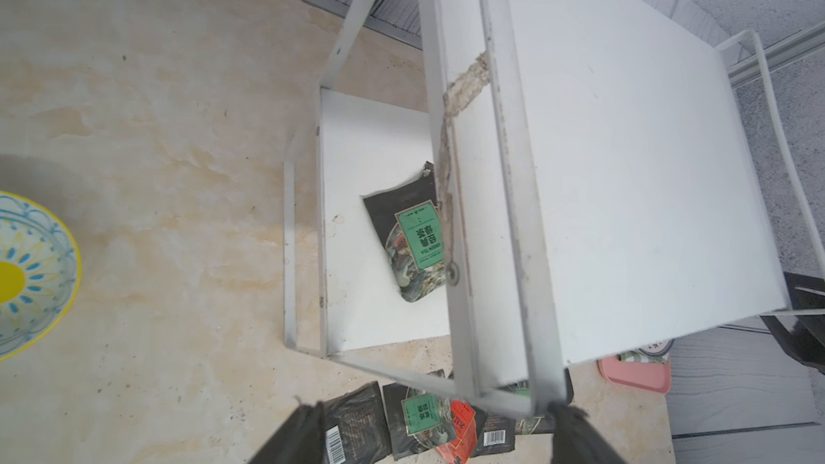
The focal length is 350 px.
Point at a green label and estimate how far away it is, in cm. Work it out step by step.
Position in the image: (417, 221)
Opposite edges: (413, 207), (436, 262)
Size in pixels = √((436 - 413)² + (262 - 207)²) = 60 px
Real size ≈ 4.8 cm
Depth = focal length · real size / size in pixels = 350 · 4.8 / 60 = 28.0 cm
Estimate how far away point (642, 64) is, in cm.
20.3
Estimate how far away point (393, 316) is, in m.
0.28
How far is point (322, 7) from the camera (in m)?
0.49
